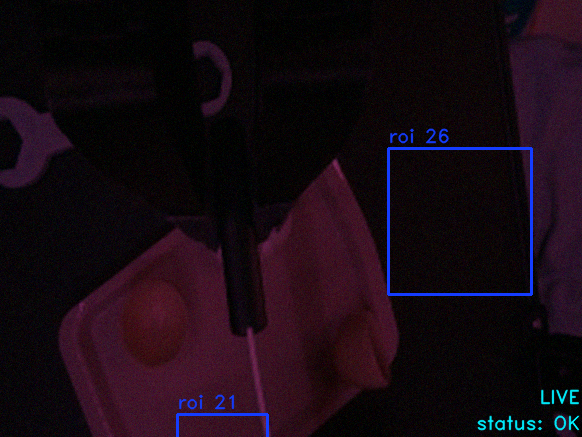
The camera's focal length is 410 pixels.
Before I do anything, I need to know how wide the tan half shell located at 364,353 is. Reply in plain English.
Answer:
The tan half shell located at 364,353 is roughly 4.0 cm across.
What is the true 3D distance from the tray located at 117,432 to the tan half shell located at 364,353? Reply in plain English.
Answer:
The real-world distance between the tray located at 117,432 and the tan half shell located at 364,353 is approximately 17.6 cm.
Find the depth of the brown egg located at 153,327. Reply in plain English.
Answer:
The brown egg located at 153,327 is at a depth of 25.8 cm.
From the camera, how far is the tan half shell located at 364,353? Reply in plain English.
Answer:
Looking through the camera, the tan half shell located at 364,353 is about 27.5 cm away.
